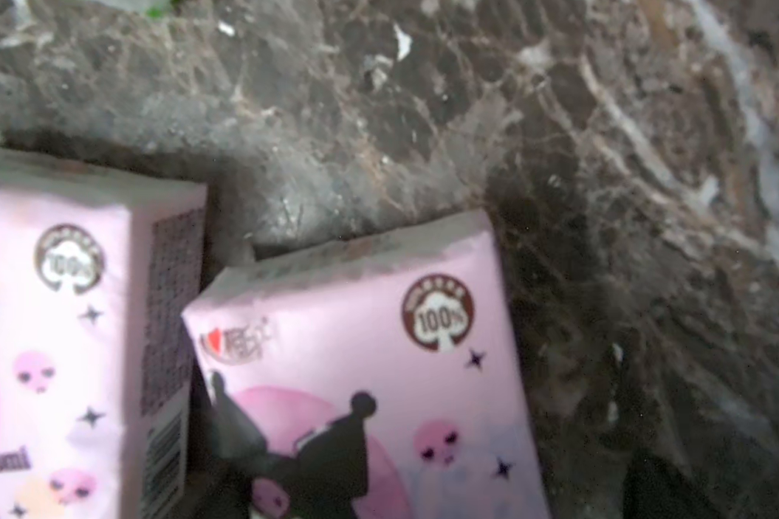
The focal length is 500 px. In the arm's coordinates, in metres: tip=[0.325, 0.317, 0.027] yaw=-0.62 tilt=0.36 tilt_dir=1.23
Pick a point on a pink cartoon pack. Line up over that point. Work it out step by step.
Pink cartoon pack: pixel (371, 415)
Spot straight below the gripper: (438, 478)
Offset right in the image: about -0.010 m
Offset up in the image: about 0.019 m
Image right, in the arm's axes = (cos(yaw), sin(yaw)) = (cos(-0.62), sin(-0.62)) = (0.814, -0.581)
Image up, in the arm's axes = (-sin(yaw), cos(yaw)) = (0.581, 0.814)
Move = offset right * image right + offset up * image up = -0.010 * (0.814, -0.581) + 0.019 * (0.581, 0.814) = (0.003, 0.021) m
Goal = tip + move = (0.325, 0.317) + (0.003, 0.021) = (0.328, 0.338) m
Length of the move = sqrt(0.003^2 + 0.021^2) = 0.021 m
Lined up before moving (within 0.02 m)? 0.021 >= 0.02, so no
